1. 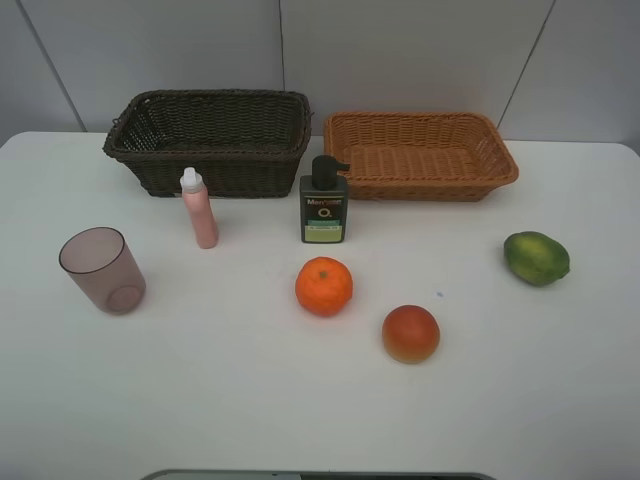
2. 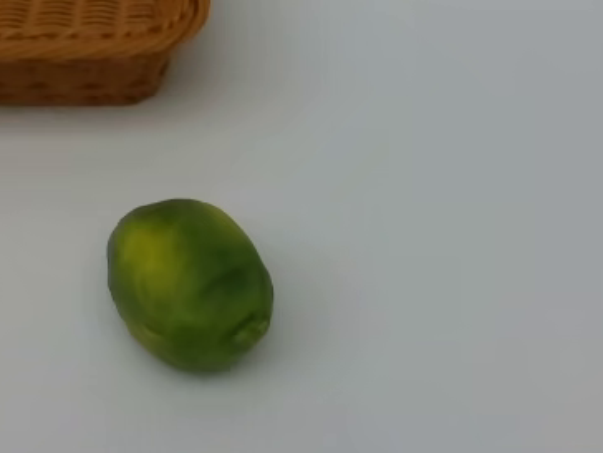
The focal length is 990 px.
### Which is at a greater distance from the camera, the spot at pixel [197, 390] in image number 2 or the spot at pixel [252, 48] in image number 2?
The spot at pixel [252, 48] in image number 2

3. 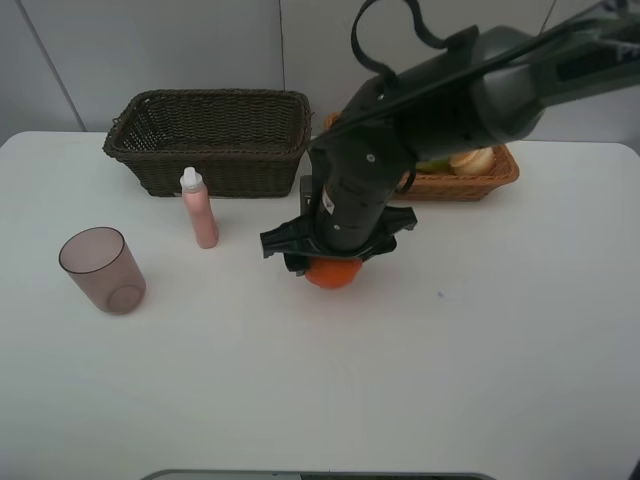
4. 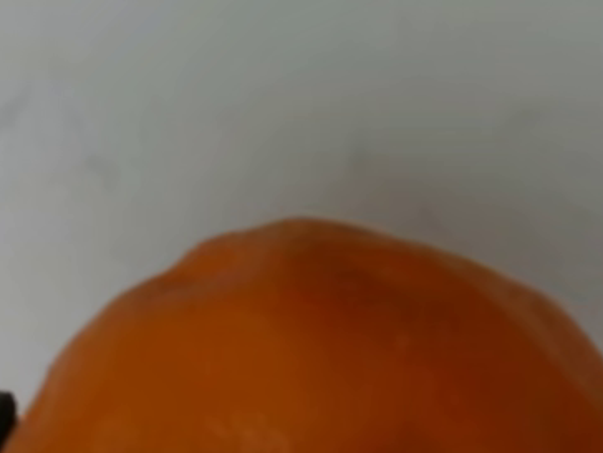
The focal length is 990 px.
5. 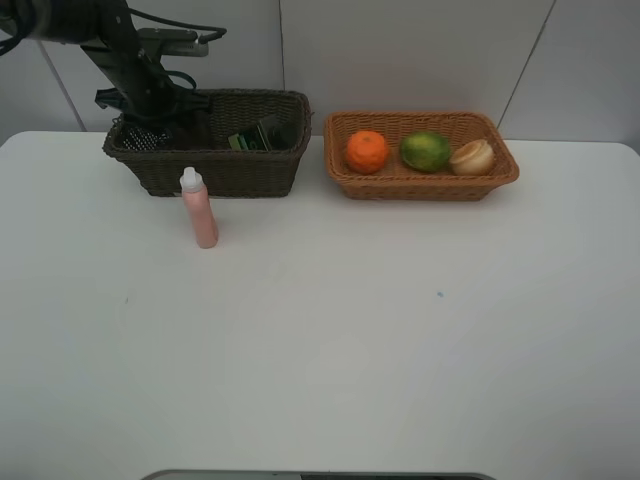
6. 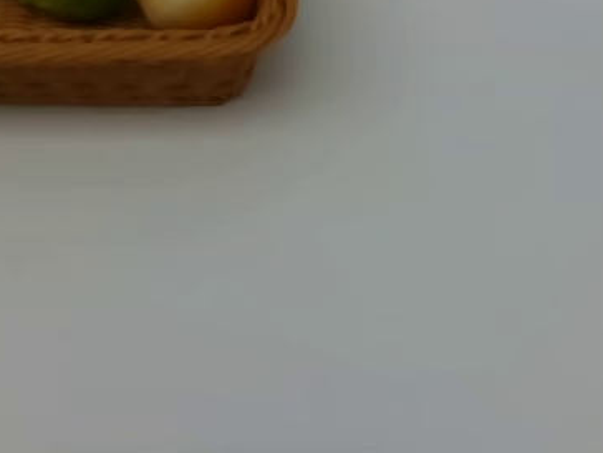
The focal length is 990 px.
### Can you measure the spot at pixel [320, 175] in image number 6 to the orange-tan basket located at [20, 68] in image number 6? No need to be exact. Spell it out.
One hundred sixty-one millimetres

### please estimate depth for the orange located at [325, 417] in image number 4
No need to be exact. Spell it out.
Eighty-two millimetres

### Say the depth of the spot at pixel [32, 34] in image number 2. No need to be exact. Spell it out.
Four hundred seventy-three millimetres

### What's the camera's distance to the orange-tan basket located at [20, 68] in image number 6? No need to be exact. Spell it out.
Five hundred millimetres

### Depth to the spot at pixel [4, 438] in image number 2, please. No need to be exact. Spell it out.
Four hundred five millimetres

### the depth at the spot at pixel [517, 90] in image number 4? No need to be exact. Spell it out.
One hundred seventy-three millimetres

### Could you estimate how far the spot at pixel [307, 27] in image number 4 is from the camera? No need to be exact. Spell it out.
One hundred seventy-three millimetres

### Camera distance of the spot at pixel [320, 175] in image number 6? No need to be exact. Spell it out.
Five hundred thirteen millimetres

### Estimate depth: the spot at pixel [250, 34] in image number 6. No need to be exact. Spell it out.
Four hundred eighty-four millimetres

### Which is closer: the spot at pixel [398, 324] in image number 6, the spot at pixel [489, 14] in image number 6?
The spot at pixel [398, 324] in image number 6

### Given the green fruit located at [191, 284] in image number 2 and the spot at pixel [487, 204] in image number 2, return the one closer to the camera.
The green fruit located at [191, 284] in image number 2

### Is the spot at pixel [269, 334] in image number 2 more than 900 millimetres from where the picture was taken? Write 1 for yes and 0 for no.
0

